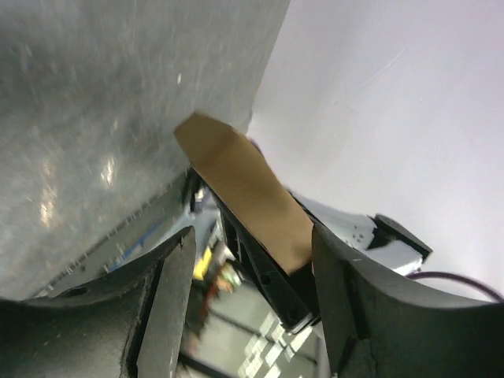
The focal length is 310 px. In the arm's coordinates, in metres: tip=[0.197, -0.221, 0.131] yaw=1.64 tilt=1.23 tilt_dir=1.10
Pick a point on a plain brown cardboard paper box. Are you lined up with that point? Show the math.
Plain brown cardboard paper box: pixel (224, 157)
Going straight down, the gripper lands at: (22, 134)
Error right in the image ≈ 0.033 m
Error up in the image ≈ -0.018 m
Image right, in the arm's axes = (cos(yaw), sin(yaw)) = (cos(1.64), sin(1.64)) = (-0.069, 0.998)
Image up, in the arm's axes = (-sin(yaw), cos(yaw)) = (-0.998, -0.069)
Move = error right * image right + error up * image up = 0.033 * (-0.069, 0.998) + (-0.018) * (-0.998, -0.069) = (0.016, 0.034) m
New position = tip + move = (0.197, -0.221) + (0.016, 0.034) = (0.213, -0.187) m
Length of the move = sqrt(0.016^2 + 0.034^2) = 0.038 m
Lined up (within 0.02 m)? 0.038 >= 0.02, so no
